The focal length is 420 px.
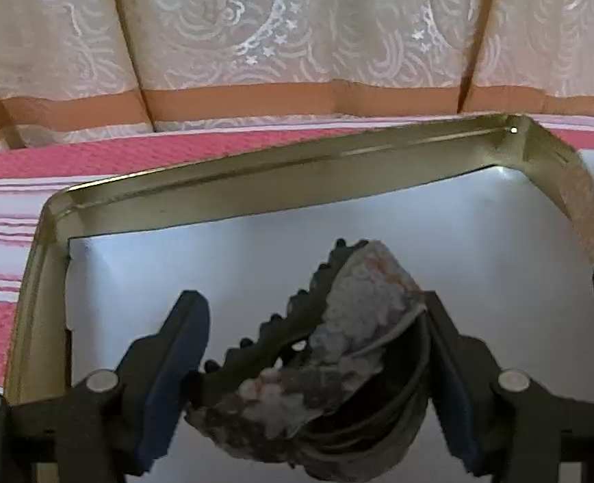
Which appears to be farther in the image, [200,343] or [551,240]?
[551,240]

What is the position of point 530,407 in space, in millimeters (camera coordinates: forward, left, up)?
(67, -44, -33)

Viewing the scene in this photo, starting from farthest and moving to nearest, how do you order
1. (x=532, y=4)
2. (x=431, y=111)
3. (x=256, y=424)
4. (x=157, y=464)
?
(x=431, y=111)
(x=532, y=4)
(x=157, y=464)
(x=256, y=424)

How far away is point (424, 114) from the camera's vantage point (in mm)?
341

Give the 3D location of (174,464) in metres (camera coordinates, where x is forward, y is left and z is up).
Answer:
(0.138, 0.046, -0.085)

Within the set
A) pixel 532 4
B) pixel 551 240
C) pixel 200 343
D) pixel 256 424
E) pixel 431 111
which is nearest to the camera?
pixel 256 424

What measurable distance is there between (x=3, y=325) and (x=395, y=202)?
0.236m

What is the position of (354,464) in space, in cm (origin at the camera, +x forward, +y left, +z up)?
(8.7, -1.3, -5.2)

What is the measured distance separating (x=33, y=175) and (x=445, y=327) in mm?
319

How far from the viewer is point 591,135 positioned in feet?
1.063

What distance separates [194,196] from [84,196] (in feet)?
0.189

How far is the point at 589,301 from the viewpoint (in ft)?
0.576

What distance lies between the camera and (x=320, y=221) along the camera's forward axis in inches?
9.15

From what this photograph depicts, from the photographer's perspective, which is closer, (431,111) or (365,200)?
(365,200)

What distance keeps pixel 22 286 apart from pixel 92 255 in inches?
2.64

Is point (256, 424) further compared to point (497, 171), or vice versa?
point (497, 171)

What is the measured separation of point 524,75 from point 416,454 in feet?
1.081

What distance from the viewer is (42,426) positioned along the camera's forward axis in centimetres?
6.7

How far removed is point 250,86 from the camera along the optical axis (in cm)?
31.4

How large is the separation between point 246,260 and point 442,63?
233 mm

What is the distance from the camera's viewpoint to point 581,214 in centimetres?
15.3

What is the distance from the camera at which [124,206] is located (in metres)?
0.201

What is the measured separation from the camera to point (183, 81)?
0.307m
